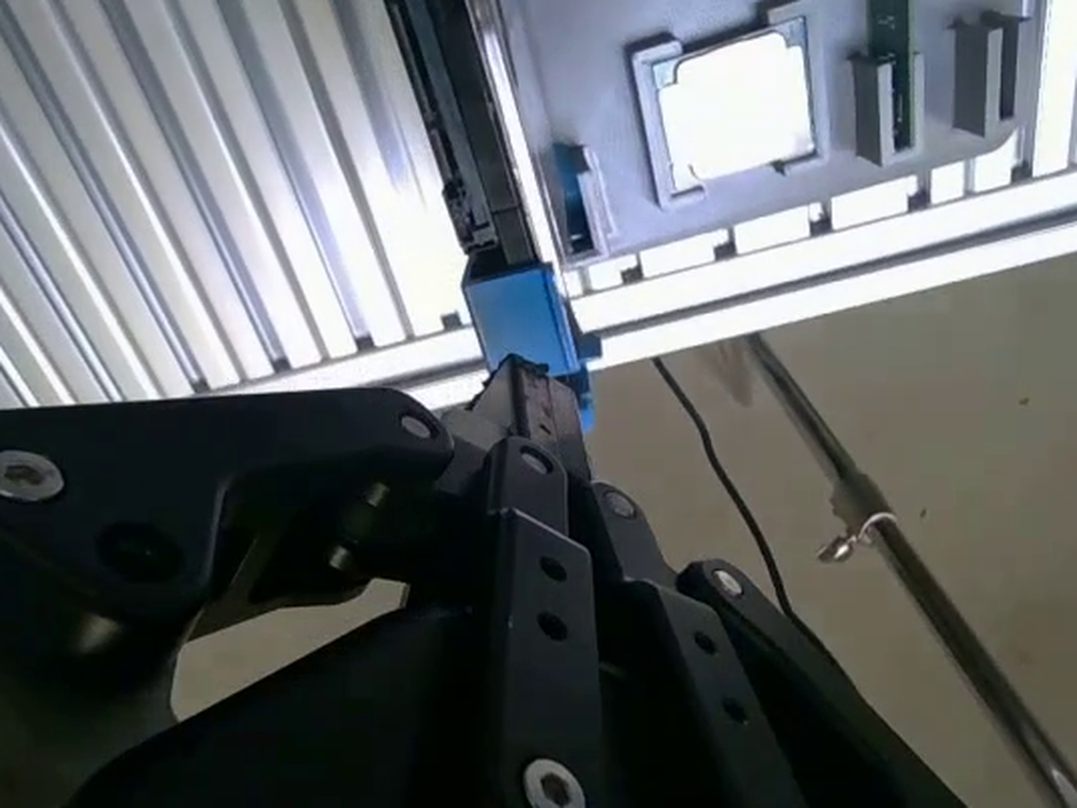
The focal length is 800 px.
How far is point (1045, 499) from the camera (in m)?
1.425
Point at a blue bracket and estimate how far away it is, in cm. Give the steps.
Position in the image: (523, 316)
Edge pixels: (491, 368), (572, 315)
Span in pixels = sqrt((572 - 491)^2 + (368 - 315)^2) = 97 px
Physical span ≈ 2.2 cm
Depth = focal length * physical span / span in pixels = 800 * 2.2 / 97 = 18.1 cm
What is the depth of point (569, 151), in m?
0.300
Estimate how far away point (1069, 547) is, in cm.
148.0
